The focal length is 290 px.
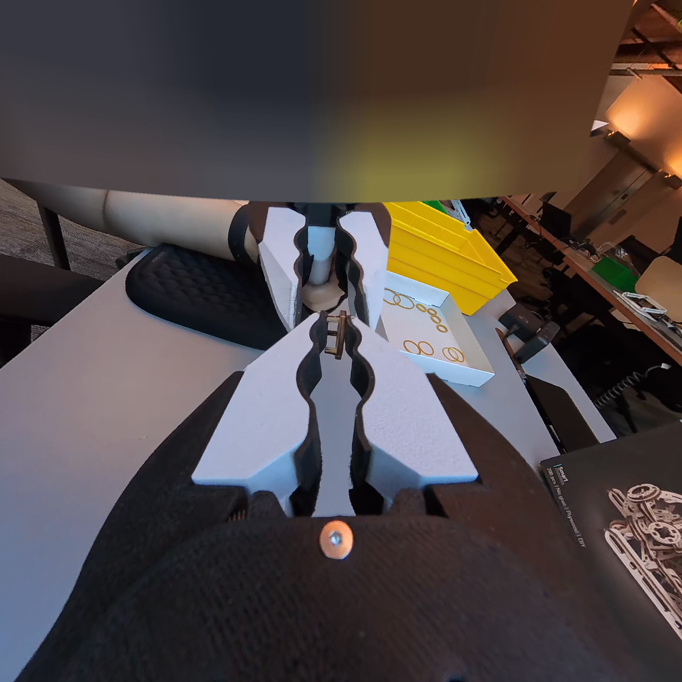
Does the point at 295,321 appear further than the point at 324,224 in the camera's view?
No

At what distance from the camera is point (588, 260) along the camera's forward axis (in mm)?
2053

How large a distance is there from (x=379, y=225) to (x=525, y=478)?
16.8 cm

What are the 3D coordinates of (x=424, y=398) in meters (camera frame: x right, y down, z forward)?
(0.025, 0.017, 0.085)

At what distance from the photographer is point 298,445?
0.07 meters

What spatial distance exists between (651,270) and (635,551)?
2139 millimetres

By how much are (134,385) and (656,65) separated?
310.37 inches

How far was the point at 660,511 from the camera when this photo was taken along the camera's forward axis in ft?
0.83

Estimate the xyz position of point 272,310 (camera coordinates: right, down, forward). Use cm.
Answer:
(-7.7, -3.4, 31.9)

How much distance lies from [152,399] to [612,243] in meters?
3.06

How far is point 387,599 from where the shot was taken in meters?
0.04

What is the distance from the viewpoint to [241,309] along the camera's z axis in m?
0.30

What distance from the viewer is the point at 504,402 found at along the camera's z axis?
1.376 ft

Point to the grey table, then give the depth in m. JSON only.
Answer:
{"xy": [92, 387], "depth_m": 0.213}

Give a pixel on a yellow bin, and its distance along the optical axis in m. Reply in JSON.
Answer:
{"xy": [443, 258], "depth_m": 0.470}

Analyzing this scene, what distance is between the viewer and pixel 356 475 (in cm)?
24.8

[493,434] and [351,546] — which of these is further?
[493,434]

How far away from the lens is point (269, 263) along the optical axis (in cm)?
15.8

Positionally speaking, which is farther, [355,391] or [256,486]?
[355,391]
